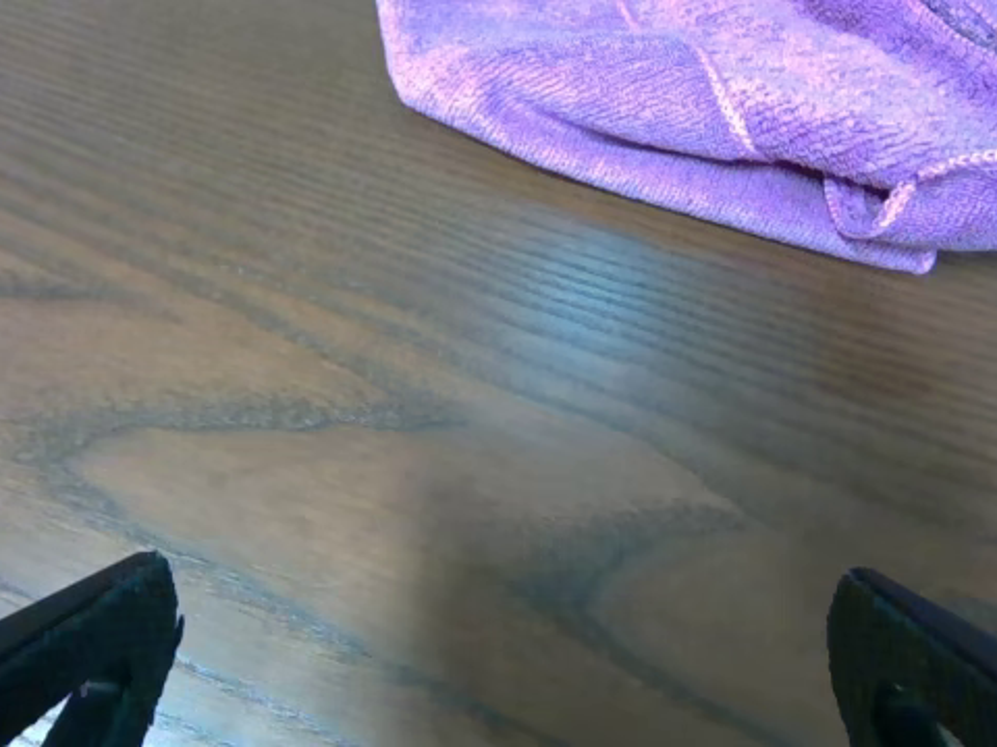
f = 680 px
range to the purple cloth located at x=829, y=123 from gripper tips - 17.0 centimeters
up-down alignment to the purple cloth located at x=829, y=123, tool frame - up: 5.6 centimeters
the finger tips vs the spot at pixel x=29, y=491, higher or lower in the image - lower
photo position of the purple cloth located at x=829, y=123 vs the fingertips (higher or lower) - higher
